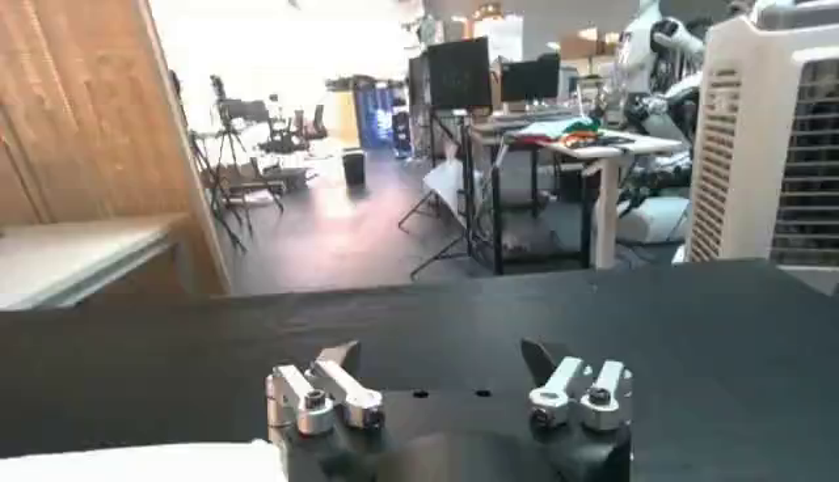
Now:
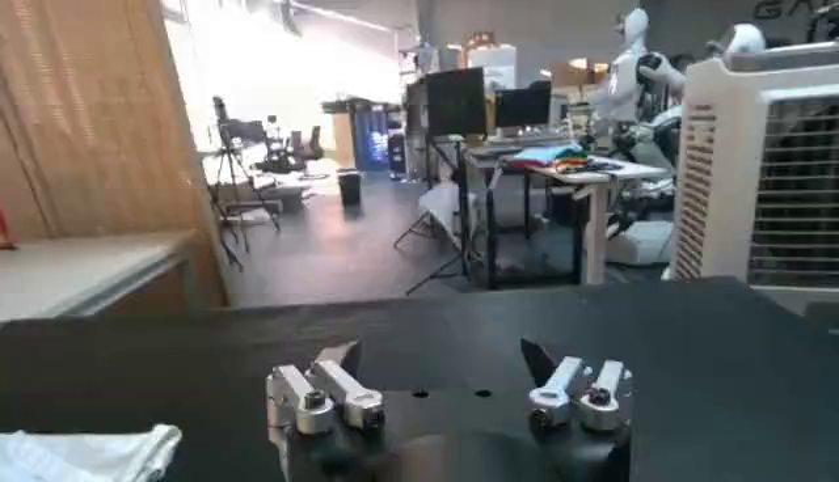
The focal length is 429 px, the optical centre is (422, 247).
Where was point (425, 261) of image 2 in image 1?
[429, 241]
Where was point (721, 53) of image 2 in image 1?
[746, 11]
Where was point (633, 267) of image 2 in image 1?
[646, 246]
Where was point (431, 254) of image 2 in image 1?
[436, 234]
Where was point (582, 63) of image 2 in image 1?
[593, 34]
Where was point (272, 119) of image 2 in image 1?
[273, 98]
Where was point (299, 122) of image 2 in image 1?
[302, 101]
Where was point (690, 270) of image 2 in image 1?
[707, 249]
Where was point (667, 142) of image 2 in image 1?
[682, 113]
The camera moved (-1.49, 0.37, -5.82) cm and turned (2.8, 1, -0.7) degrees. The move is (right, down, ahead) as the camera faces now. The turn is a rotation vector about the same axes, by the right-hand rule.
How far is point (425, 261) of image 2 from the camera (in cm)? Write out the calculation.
Match in image 1: (429, 241)
Lens distortion: small
With the camera's turn undone = (429, 241) rotated by (-2.8, -1, 0.7) degrees = (421, 262)
Shift in x = 421 - 425 = -4 px, too small to triangulate
Estimated depth ≈ 322.7 cm
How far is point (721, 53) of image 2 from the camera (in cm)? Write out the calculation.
Match in image 1: (746, 11)
Lens distortion: small
With the camera's turn undone = (746, 11) rotated by (-2.8, -1, 0.7) degrees = (729, 44)
Shift in y = 44 - 53 = -9 px, too small to triangulate
Estimated depth ≈ 160.8 cm
